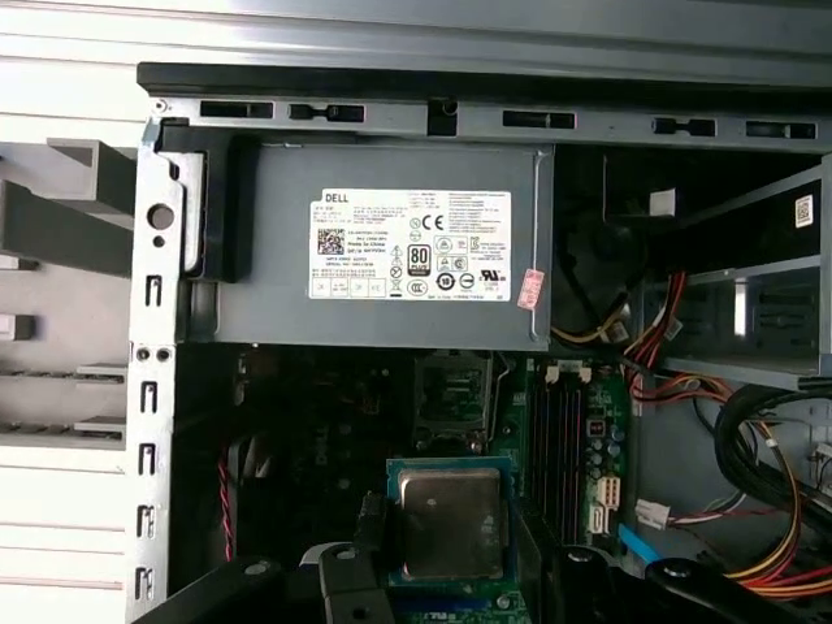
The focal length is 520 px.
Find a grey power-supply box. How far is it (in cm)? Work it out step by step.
Location: (403, 243)
Edges: (254, 239), (550, 247)
Size in the image = √((550 - 254)² + (247 - 239)²) = 296 px
Real size ≈ 11.4 cm
Depth = focal length · real size / size in the image = 520 · 11.4 / 296 = 20.0 cm
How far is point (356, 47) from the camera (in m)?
0.36
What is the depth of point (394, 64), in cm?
36.0
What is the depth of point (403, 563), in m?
0.15
